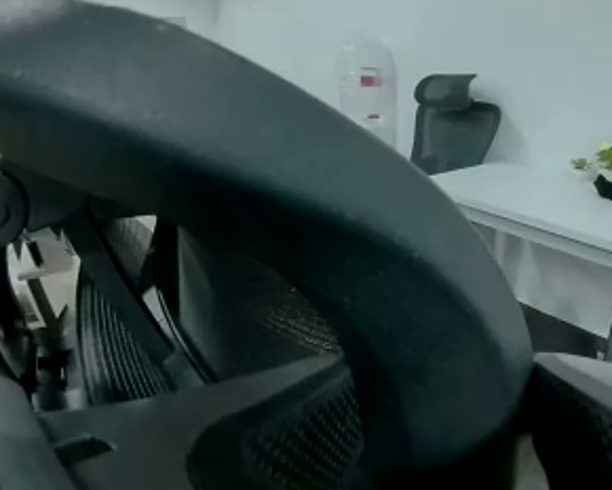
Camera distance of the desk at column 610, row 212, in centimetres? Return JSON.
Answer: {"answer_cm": 59.9}
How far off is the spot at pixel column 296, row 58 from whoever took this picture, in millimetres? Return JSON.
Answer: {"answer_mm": 2662}
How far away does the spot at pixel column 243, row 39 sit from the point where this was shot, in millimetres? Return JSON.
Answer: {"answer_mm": 3719}
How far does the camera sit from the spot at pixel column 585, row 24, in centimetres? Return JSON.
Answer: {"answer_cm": 69.8}
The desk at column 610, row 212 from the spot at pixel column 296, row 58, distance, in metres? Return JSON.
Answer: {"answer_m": 2.764}
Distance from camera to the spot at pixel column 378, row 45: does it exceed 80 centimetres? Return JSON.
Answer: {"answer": true}
